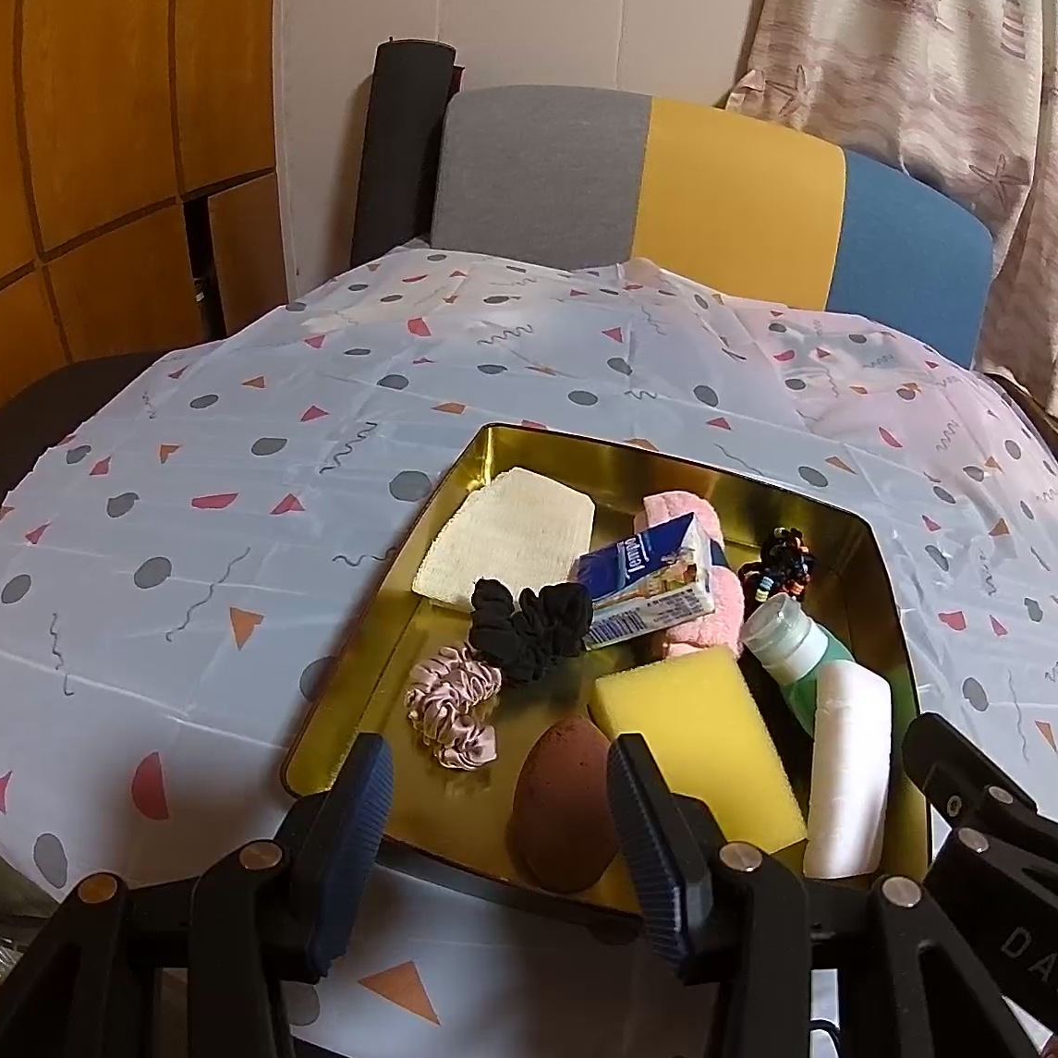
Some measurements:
1. Which way, right or left, would the white block at (849, 764) travel in the picture if someone kicked it straight at the brown egg-shaped sponge at (567, 820)?
left
2. In a horizontally flipped copy of this photo, which side would the green bottle at (798, 644) be on compared with the brown egg-shaped sponge at (567, 820), right or left?
left
